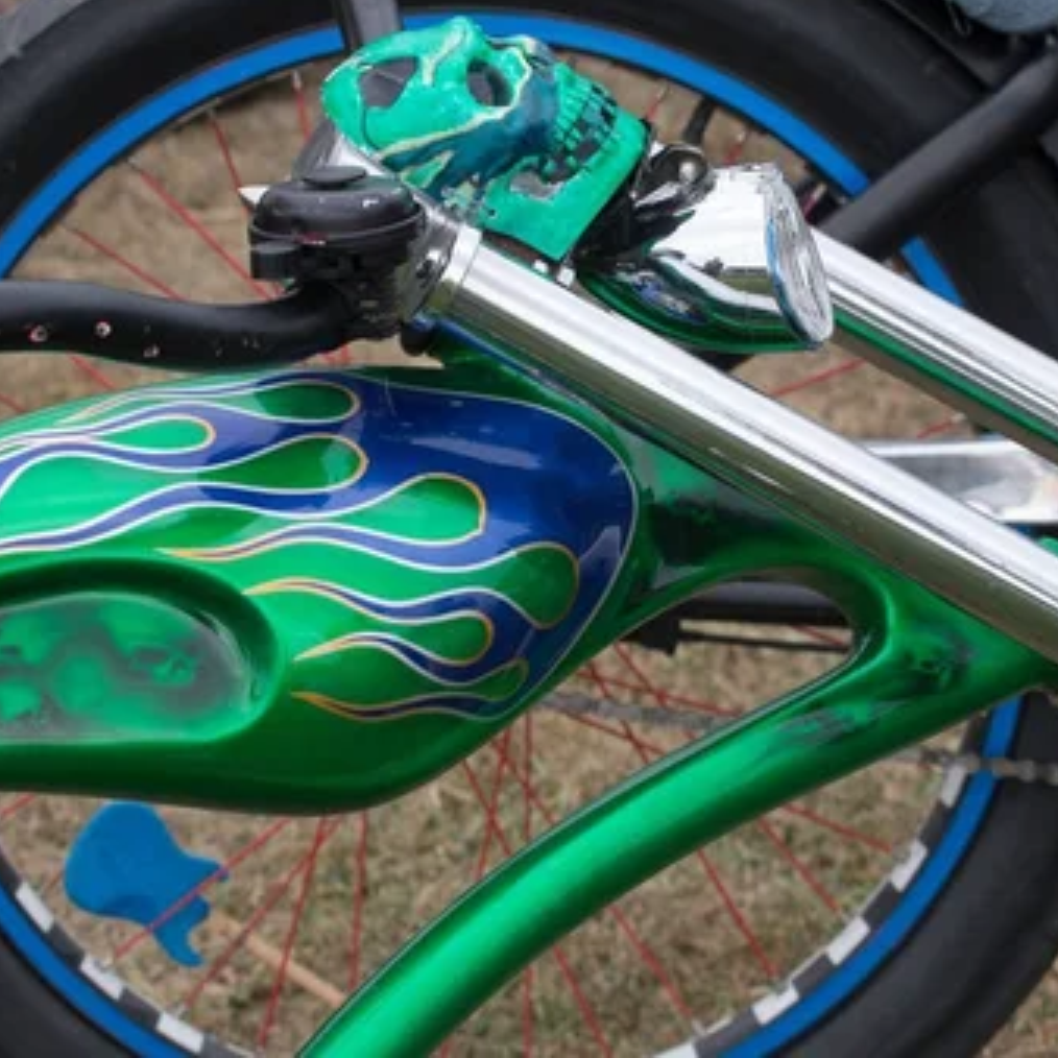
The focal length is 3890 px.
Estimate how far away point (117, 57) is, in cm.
182.3
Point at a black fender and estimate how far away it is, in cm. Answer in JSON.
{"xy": [956, 42], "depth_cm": 180.9}
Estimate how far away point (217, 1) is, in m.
1.818
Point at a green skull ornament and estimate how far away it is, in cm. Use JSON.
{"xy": [489, 129], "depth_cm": 138.3}
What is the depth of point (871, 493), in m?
1.389
